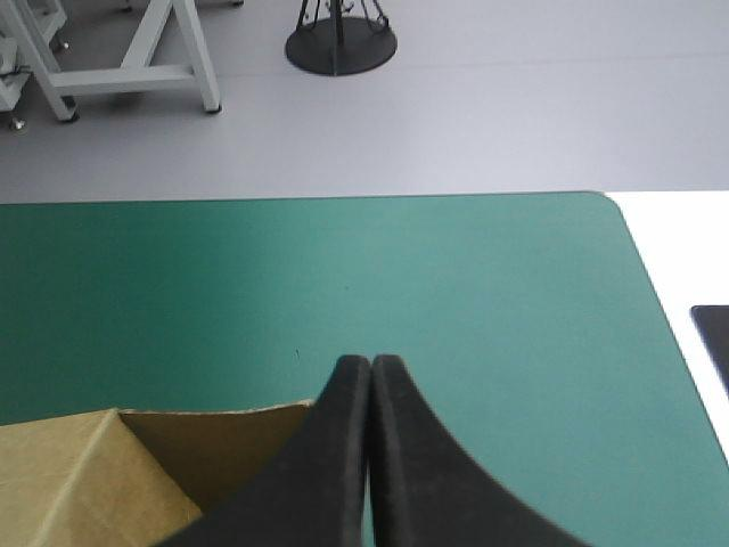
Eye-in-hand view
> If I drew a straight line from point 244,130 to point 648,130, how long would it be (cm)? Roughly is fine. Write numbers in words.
One hundred fifty-five centimetres
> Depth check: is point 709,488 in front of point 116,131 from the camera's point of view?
Yes
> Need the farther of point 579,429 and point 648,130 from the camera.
Point 648,130
